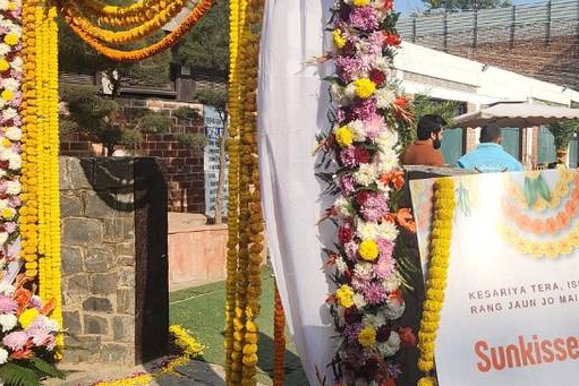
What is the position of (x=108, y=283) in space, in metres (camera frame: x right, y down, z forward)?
(-1.49, 0.74, 5.44)

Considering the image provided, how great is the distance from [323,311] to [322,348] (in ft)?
0.62

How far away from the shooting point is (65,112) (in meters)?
8.67

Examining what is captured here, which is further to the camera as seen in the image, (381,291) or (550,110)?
(550,110)

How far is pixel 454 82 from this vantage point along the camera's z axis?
49.5 feet

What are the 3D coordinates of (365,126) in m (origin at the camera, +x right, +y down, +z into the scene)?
(0.34, -0.30, 2.58)

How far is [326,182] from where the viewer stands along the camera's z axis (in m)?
2.90

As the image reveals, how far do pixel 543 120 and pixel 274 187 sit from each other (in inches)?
368

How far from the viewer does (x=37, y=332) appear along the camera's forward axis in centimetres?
450

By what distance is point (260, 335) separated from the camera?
20.9ft

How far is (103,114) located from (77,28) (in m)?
3.81

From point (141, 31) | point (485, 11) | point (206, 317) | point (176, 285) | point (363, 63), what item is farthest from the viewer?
point (485, 11)

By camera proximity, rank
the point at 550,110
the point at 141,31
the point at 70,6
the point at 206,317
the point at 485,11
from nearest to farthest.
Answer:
the point at 141,31
the point at 70,6
the point at 206,317
the point at 550,110
the point at 485,11

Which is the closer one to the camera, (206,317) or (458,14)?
(206,317)

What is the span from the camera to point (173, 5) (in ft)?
12.7

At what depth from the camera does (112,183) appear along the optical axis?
5.26 metres

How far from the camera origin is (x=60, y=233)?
5545 millimetres

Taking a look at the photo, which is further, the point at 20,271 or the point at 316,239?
the point at 20,271

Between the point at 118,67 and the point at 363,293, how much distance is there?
264 inches

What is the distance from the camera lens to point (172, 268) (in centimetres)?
847

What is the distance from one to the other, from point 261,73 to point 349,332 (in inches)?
53.3

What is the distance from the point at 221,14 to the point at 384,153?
7.43 m

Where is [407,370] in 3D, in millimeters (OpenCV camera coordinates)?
(632, 934, 3181)
